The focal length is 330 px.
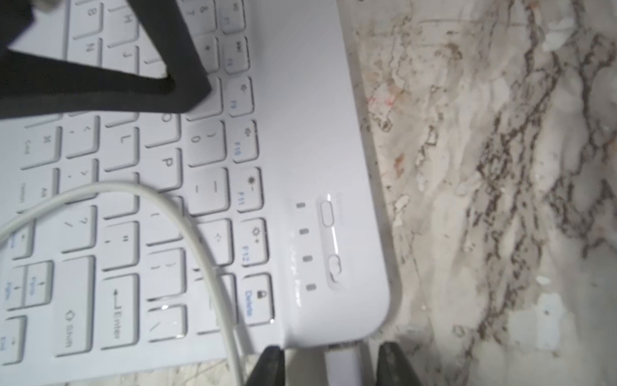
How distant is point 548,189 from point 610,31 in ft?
0.187

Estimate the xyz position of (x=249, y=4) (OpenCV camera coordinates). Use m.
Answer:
(-0.023, -0.070, 0.130)

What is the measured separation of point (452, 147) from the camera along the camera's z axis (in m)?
0.105

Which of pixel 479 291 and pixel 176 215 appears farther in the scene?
pixel 176 215

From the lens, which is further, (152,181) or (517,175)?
(152,181)

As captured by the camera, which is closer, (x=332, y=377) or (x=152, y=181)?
(x=332, y=377)

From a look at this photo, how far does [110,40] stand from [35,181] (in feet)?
0.201

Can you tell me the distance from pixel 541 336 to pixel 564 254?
0.023 m

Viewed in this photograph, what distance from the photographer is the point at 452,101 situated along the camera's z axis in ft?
0.356

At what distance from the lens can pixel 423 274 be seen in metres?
0.100

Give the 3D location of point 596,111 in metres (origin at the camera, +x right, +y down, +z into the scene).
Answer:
(0.092, -0.024, 0.101)

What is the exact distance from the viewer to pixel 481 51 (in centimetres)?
11.2

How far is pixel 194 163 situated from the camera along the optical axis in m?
0.122

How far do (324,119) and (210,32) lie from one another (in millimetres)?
60

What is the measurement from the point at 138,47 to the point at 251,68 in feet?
0.173

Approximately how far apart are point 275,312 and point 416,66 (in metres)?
0.090

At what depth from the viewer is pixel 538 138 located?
4.05 inches

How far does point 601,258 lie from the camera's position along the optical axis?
0.093 metres

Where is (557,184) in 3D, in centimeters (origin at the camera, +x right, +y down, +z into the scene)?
(7.7, -0.3, 9.9)

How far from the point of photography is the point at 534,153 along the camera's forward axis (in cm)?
10.2

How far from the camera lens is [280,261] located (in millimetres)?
108
